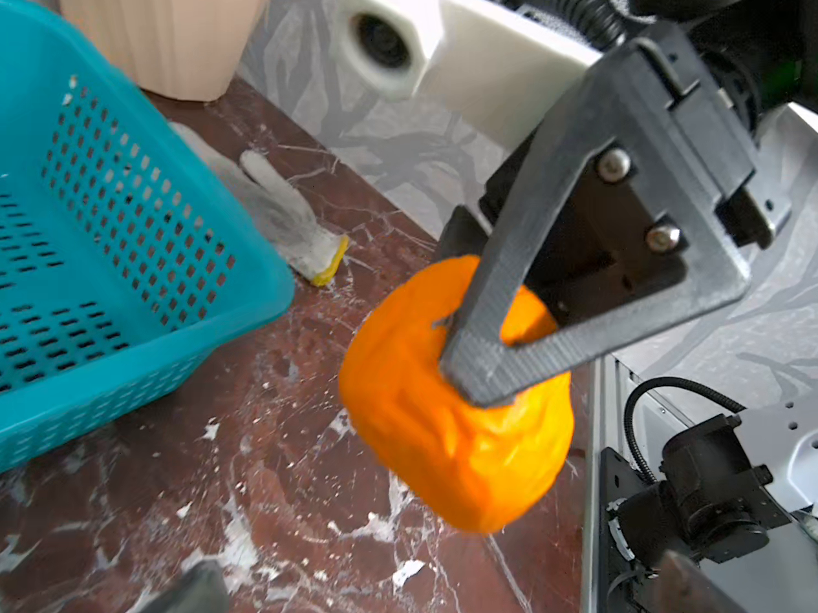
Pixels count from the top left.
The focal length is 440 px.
Projected onto the approach axis, the distance from the fingertips to the orange at (477, 461) comes to 0.016 metres.
For the fingertips to be even with the blue basket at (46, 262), the arm must advance 0.212 metres.
Aiming the tool tip at the orange at (477, 461) without moving forward requires 0.009 metres right and 0.017 metres up.
Relative to the gripper, the blue basket is on the left.
